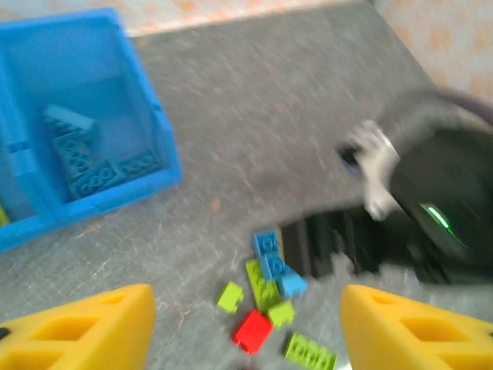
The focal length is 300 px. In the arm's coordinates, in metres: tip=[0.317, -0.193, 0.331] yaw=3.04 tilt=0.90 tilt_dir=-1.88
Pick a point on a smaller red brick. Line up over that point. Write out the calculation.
Smaller red brick: at (254, 331)
Spot straight below the gripper: (184, 315)
Offset right in the picture ≈ 0.081 m
Offset up in the picture ≈ -0.017 m
Picture right, in the arm's axes = (cos(yaw), sin(yaw)) = (cos(3.04), sin(3.04)) = (-0.995, 0.101)
Picture up, in the arm's axes = (-sin(yaw), cos(yaw)) = (-0.101, -0.995)
Move = offset right × picture right + offset up × picture up = 0.081 × (-0.995, 0.101) + (-0.017) × (-0.101, -0.995) = (-0.079, 0.025) m
Target = tip + move = (0.317, -0.193) + (-0.079, 0.025) = (0.238, -0.168) m
Length of the move = √((-0.079)² + 0.025²) = 0.083 m
Already lined up (within 0.02 m)? 0.083 ≥ 0.02, so no
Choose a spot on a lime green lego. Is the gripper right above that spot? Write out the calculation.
Lime green lego: at (266, 293)
Spot straight below the gripper: (184, 315)
Offset right in the picture ≈ 0.103 m
Offset up in the picture ≈ 0.029 m
Picture right, in the arm's axes = (cos(yaw), sin(yaw)) = (cos(3.04), sin(3.04)) = (-0.995, 0.101)
Picture up, in the arm's axes = (-sin(yaw), cos(yaw)) = (-0.101, -0.995)
Move = offset right × picture right + offset up × picture up = 0.103 × (-0.995, 0.101) + 0.029 × (-0.101, -0.995) = (-0.105, -0.018) m
Target = tip + move = (0.317, -0.193) + (-0.105, -0.018) = (0.212, -0.211) m
Length of the move = √((-0.105)² + (-0.018)²) = 0.107 m
Lined up (within 0.02 m)? 0.107 ≥ 0.02, so no
